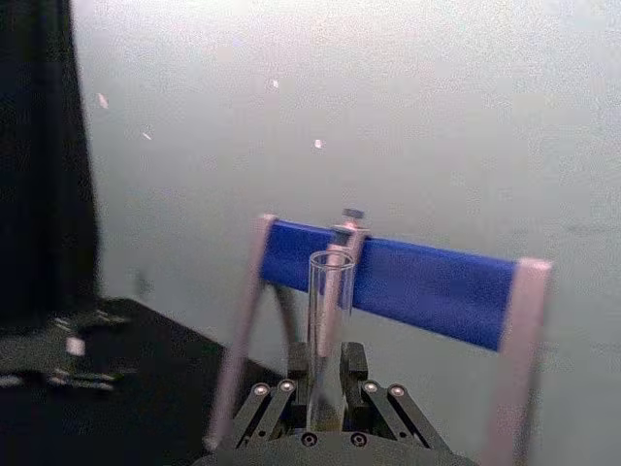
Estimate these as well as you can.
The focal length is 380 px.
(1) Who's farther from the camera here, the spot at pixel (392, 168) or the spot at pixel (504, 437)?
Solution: spot at pixel (392, 168)
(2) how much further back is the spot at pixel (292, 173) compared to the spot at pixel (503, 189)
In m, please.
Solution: 0.171
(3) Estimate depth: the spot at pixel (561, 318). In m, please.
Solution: 0.362
